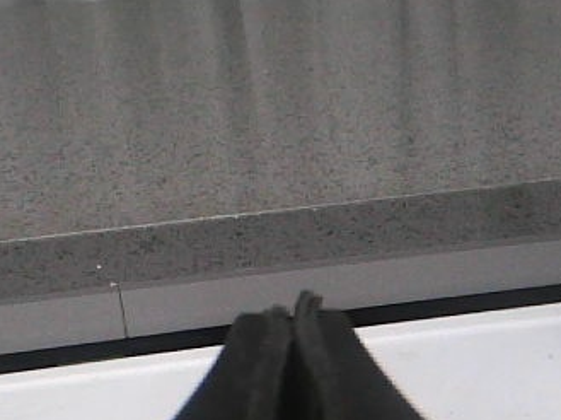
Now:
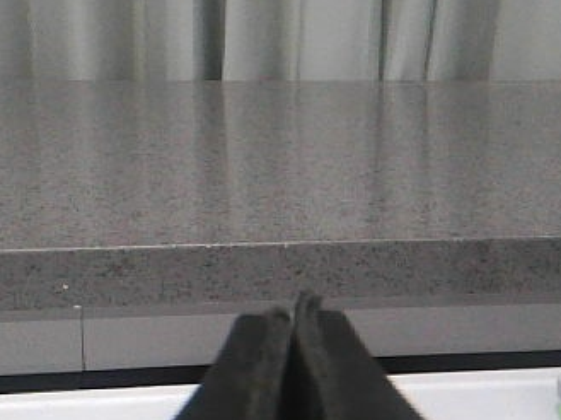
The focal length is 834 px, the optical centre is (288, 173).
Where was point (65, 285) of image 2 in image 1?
[99, 265]
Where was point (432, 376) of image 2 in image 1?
[471, 317]
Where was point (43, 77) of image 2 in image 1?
[54, 1]
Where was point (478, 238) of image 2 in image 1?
[510, 183]
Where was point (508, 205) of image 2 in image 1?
[541, 136]
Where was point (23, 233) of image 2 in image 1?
[50, 213]
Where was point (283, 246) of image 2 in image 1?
[312, 210]
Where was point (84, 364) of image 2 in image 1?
[126, 332]
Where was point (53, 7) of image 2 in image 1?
out of view
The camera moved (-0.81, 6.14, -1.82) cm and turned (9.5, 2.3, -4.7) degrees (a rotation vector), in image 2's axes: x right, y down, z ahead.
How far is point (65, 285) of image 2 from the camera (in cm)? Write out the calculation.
Match in image 1: (99, 265)
Lens distortion: small
Corrected for the turn = (99, 265) rotated by (-9.5, -2.3, 4.7) degrees = (44, 392)
Parallax in y = 392 - 285 = 107 px
Pixels from centre = 392 - 173 = 219 px
Depth = (focal length * move down - pixels from centre * move ahead) / parallax = (834 * 6.14 - 219 * (-1.82)) / 107 = (5120.76 - (-398.58)) / 107 = 5519.34 / 107 = 51.6 cm
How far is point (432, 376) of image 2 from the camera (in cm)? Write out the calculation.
Match in image 1: (471, 317)
Lens distortion: small
Corrected for the turn = (471, 317) rotated by (-9.5, -2.3, 4.7) degrees = (425, 477)
Parallax in y = 477 - 376 = 101 px
Pixels from centre = 477 - 173 = 304 px
Depth = (focal length * move down - pixels from centre * move ahead) / parallax = (834 * 6.14 - 304 * (-1.82)) / 101 = (5120.76 - (-553.28)) / 101 = 5674.04 / 101 = 56.2 cm
